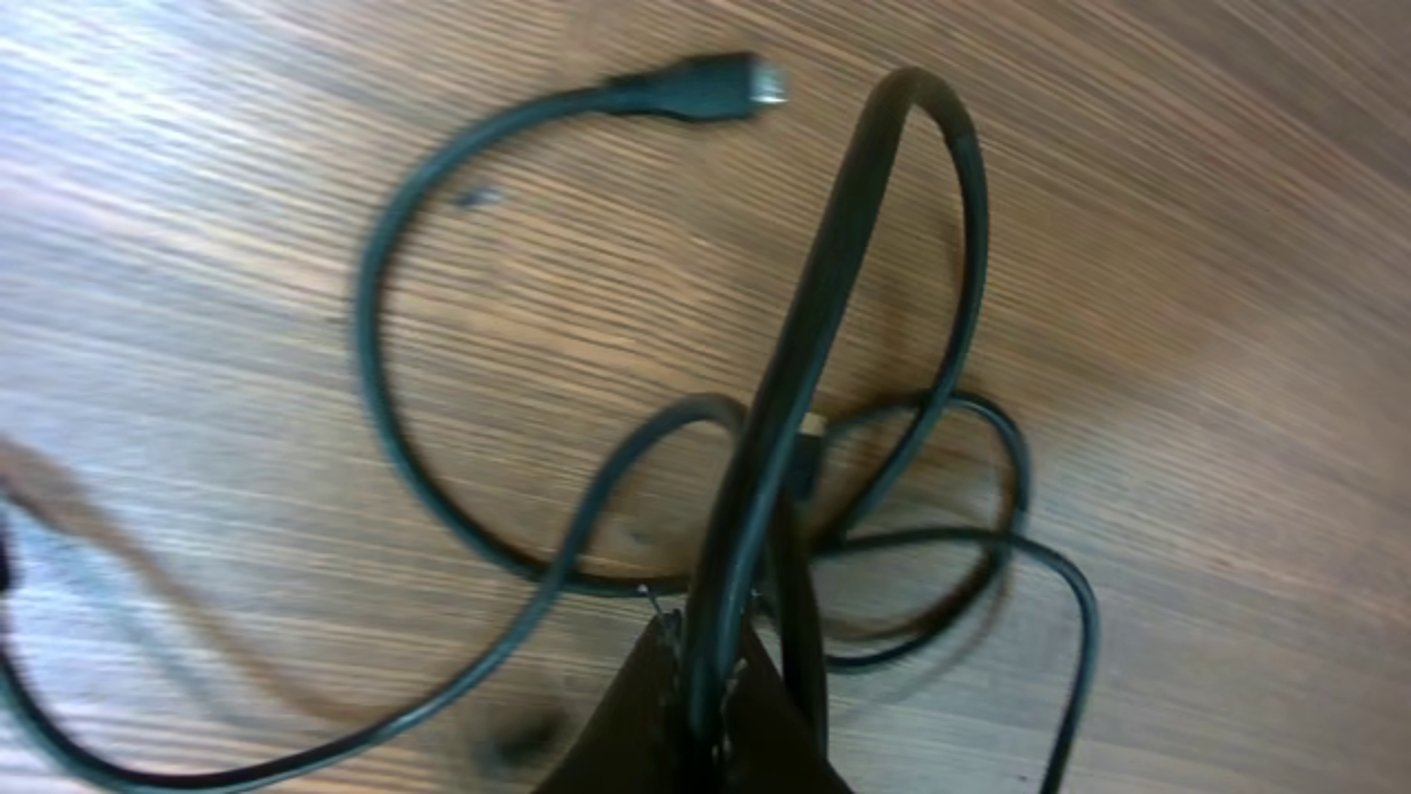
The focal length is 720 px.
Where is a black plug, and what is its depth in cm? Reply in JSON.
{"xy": [713, 87], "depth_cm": 17.6}
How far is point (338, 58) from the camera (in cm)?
15.9
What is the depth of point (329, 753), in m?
0.20
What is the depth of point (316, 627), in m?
0.20
